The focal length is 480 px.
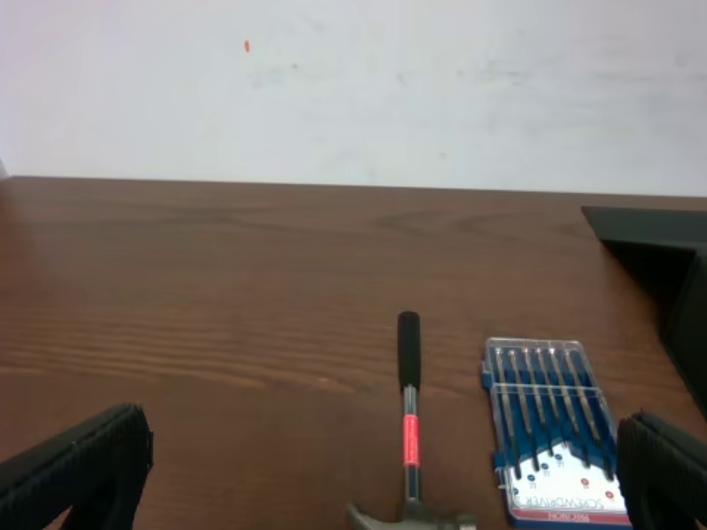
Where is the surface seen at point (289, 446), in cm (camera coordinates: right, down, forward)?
(-3.8, 11.0, 29.1)

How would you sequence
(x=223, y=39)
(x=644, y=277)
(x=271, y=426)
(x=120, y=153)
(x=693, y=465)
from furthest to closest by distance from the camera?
(x=120, y=153)
(x=223, y=39)
(x=644, y=277)
(x=271, y=426)
(x=693, y=465)

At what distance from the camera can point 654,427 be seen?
0.264 feet

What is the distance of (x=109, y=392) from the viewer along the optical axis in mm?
337

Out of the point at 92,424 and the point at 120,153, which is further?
the point at 120,153

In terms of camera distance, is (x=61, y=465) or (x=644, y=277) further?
(x=644, y=277)

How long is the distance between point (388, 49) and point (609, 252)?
0.320 meters

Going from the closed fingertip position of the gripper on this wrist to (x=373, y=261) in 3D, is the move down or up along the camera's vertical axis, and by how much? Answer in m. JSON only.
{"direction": "up", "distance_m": 0.037}

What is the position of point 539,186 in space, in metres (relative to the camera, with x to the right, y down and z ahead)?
(0.232, -0.098, 0.581)

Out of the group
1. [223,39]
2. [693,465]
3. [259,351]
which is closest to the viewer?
[693,465]

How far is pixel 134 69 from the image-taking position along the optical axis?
1.906 ft

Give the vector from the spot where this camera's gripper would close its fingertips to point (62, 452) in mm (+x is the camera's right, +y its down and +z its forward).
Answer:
(-50, -5, -20)

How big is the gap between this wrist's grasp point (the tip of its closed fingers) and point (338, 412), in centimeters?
22.5

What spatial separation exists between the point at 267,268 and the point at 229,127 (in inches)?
9.10

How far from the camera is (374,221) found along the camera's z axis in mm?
538

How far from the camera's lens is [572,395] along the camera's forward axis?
0.972ft

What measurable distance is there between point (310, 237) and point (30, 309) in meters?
0.255

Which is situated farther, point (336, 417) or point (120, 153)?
point (120, 153)

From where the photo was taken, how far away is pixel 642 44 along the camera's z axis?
48.4 centimetres

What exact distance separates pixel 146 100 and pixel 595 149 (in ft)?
1.786

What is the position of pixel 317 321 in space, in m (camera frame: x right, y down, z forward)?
(-0.029, 0.046, 0.393)

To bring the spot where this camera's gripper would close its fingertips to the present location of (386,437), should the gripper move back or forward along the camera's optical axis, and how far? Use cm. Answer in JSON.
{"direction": "forward", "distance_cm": 19.7}

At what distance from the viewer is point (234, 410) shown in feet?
1.044

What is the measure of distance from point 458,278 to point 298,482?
23.6cm

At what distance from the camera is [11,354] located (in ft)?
1.230

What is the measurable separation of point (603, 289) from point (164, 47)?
538 millimetres

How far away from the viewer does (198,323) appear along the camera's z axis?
0.398m
